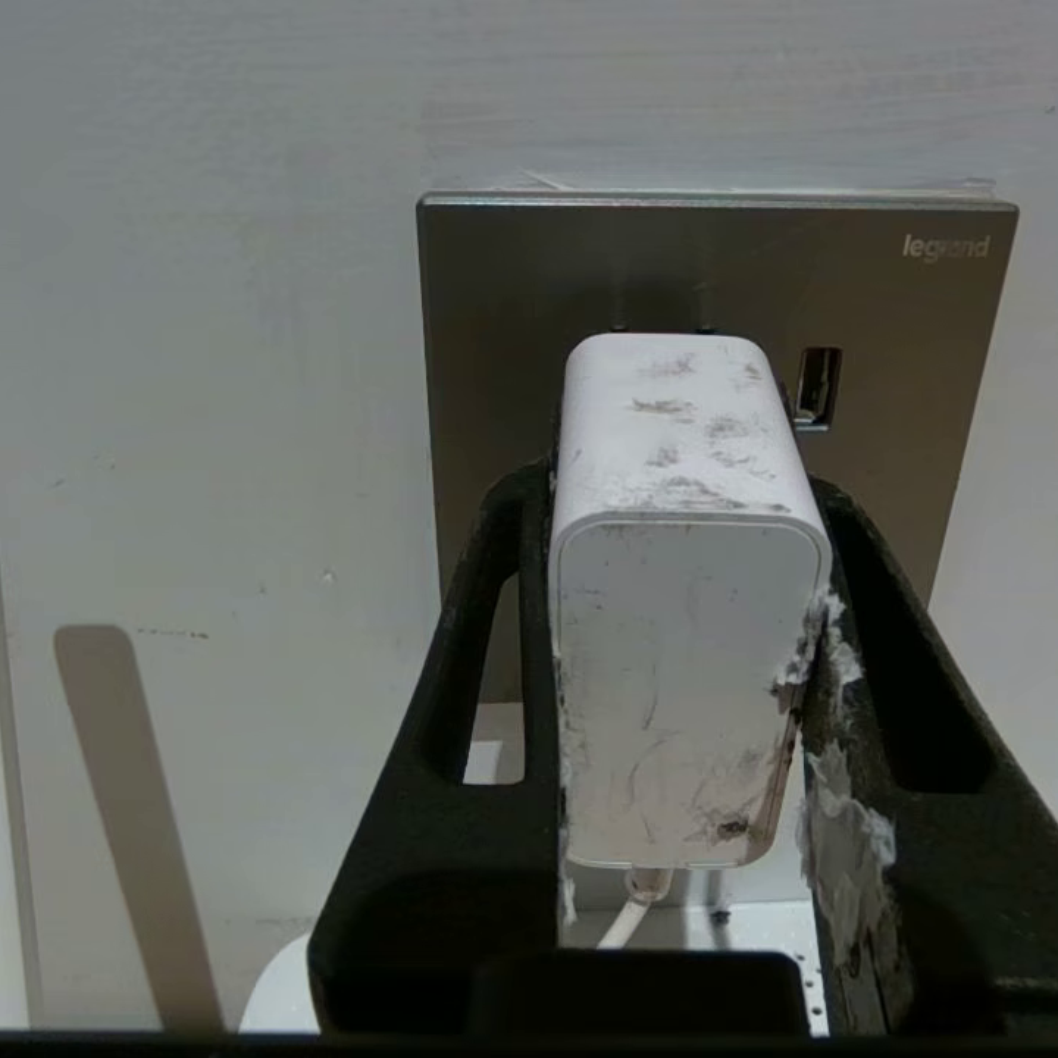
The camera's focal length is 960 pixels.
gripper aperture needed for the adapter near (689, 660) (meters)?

roughly 0.025 m

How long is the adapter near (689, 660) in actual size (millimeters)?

I'd put the adapter near (689, 660) at 62 mm.

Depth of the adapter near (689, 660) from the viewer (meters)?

It's 0.091 m away.

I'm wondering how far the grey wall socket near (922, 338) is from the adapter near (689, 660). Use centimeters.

Roughly 7.1 cm in a straight line.

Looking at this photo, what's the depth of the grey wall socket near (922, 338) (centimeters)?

Somewhere near 13.5 cm.

